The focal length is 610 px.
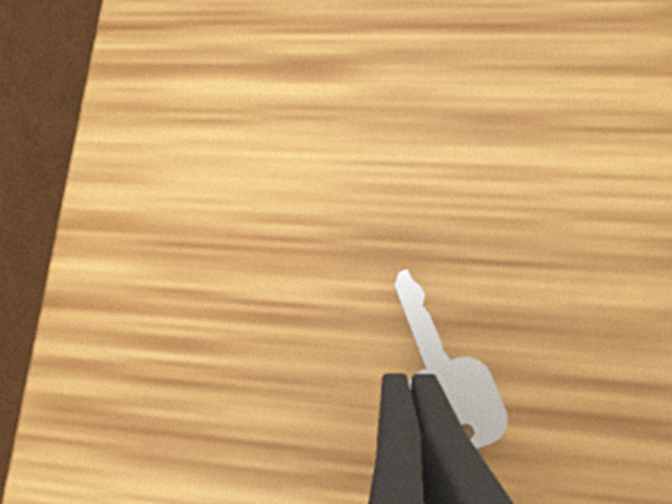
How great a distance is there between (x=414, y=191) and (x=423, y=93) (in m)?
0.031

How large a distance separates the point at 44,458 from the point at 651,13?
0.698 ft

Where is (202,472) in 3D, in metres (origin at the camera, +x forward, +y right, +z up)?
(0.158, -0.036, -0.059)

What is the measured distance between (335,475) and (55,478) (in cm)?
7.7

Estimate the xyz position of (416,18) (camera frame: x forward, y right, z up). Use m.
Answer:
(0.189, 0.024, 0.071)

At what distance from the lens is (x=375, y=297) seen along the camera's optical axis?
166 millimetres

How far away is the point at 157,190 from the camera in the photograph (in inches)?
7.17

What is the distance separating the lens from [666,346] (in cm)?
15.6

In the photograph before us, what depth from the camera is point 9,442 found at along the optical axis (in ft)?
2.043

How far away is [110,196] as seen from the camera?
0.183 metres

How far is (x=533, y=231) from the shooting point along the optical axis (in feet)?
0.548

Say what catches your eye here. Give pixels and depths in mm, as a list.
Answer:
- key (456, 372): 156 mm

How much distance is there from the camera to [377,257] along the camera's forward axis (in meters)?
0.169

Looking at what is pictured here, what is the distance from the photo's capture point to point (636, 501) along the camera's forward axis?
14.7 centimetres
